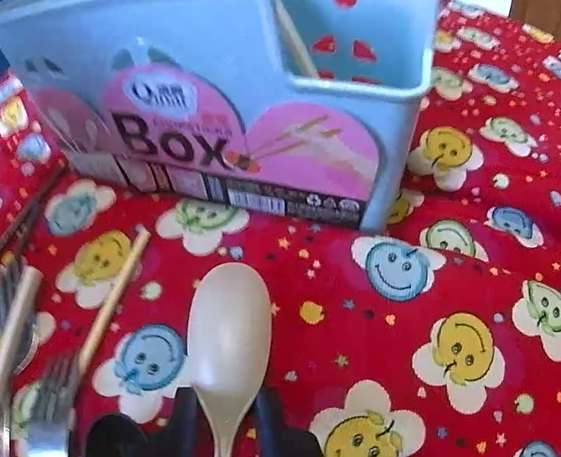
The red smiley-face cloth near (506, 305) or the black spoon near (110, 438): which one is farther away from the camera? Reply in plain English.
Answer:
Of the red smiley-face cloth near (506, 305) and the black spoon near (110, 438), the one with the larger depth is the red smiley-face cloth.
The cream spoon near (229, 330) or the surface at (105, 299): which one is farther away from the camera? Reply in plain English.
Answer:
Of the cream spoon near (229, 330) and the surface at (105, 299), the one with the larger depth is the surface at (105, 299).
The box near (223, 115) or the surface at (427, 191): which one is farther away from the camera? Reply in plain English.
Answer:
Of the box near (223, 115) and the surface at (427, 191), the one with the larger depth is the surface at (427, 191).
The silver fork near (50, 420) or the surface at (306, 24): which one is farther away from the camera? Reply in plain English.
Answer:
Of the silver fork near (50, 420) and the surface at (306, 24), the one with the larger depth is the surface at (306, 24).
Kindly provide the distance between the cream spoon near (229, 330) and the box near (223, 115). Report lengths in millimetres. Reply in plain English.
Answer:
The estimated distance from the box near (223, 115) to the cream spoon near (229, 330) is 77 mm.
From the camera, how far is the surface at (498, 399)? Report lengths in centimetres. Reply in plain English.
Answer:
In this image, the depth of the surface at (498, 399) is roughly 12.0 cm.
